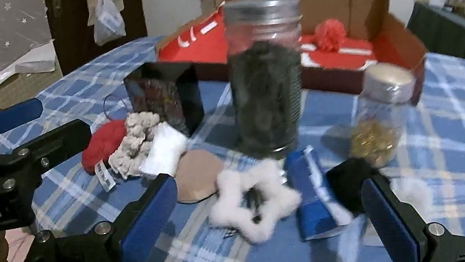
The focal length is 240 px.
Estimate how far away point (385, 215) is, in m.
0.08
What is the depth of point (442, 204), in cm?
14.2
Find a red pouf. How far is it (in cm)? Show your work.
Position in the image: (329, 34)
Opposite edges: (313, 35), (346, 35)
Size in the image = 346 - 313 = 33 px
Physical size ≈ 6.0 cm
Distance = focal length · physical size / size in the image = 240 · 6.0 / 33 = 43.6 cm
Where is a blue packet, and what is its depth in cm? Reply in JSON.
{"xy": [311, 201], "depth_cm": 15.3}
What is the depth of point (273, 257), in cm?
12.9
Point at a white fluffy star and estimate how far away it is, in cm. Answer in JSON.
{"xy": [252, 201], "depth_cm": 16.2}
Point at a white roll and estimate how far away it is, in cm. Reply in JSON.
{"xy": [163, 152], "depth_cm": 17.7}
